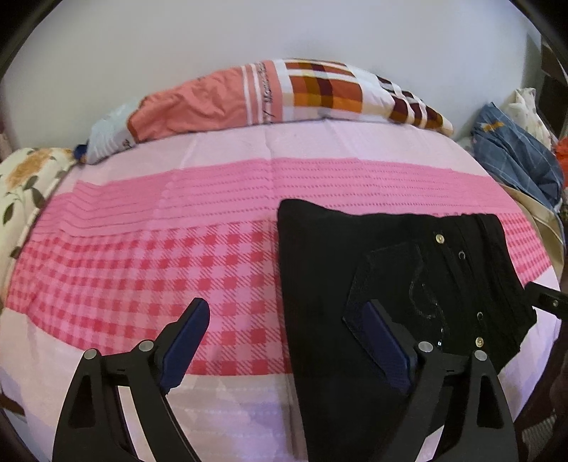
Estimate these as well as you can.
farther from lens, point x=360, y=406 or the pink checked bedspread at x=142, y=270 ... pink checked bedspread at x=142, y=270
distant one of point x=277, y=376, point x=367, y=401 ... point x=277, y=376
larger camera distance point x=146, y=282 or the patchwork pillow at x=277, y=96 ... patchwork pillow at x=277, y=96
